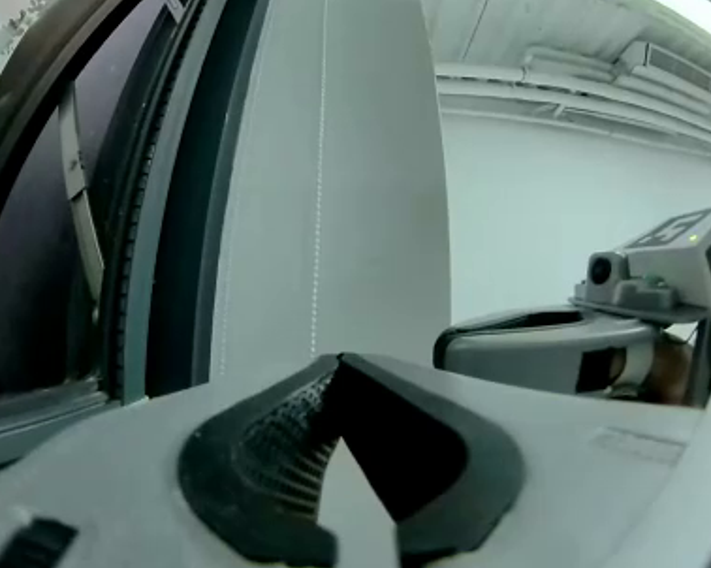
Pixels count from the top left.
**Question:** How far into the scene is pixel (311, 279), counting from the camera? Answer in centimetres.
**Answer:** Roughly 26.4 centimeters.

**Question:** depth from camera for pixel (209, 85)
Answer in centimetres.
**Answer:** Roughly 22.9 centimeters.

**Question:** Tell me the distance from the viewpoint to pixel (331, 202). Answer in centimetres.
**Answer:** Roughly 26.4 centimeters.

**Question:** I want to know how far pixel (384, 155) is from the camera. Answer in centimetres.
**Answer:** Roughly 26.4 centimeters.

